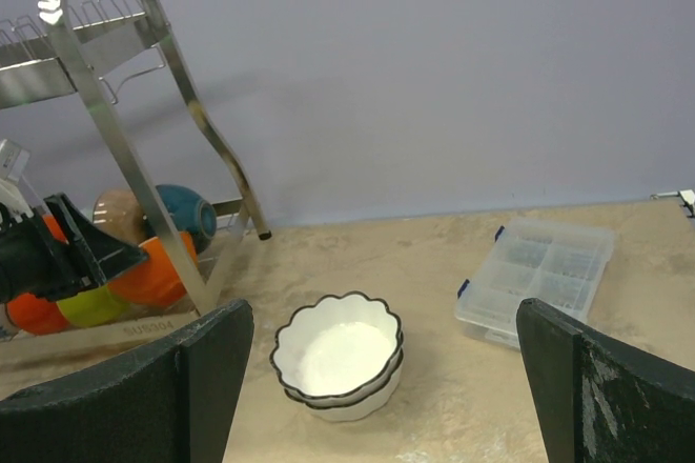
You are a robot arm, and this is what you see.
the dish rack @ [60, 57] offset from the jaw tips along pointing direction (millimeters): 293
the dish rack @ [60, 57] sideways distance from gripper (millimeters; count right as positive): -278
